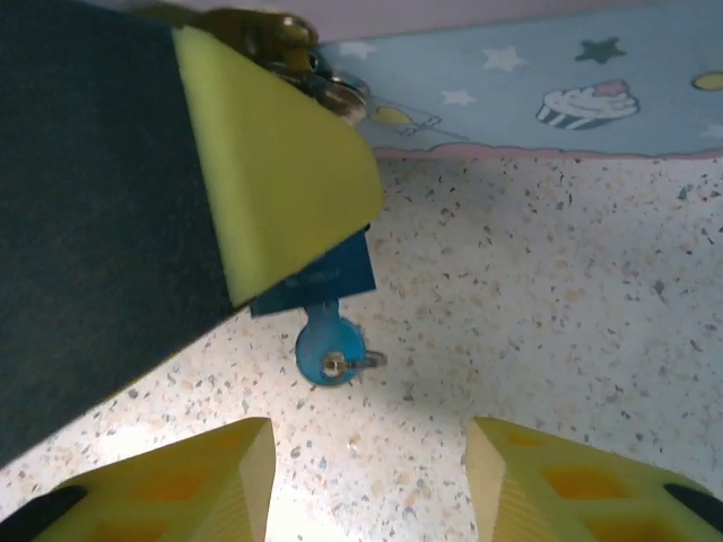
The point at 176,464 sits 7.2 centimetres from the camera.
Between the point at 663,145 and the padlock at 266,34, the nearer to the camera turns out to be the padlock at 266,34.
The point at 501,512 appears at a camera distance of 7.1 centimetres.
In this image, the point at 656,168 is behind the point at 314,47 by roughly 6.5 centimetres.
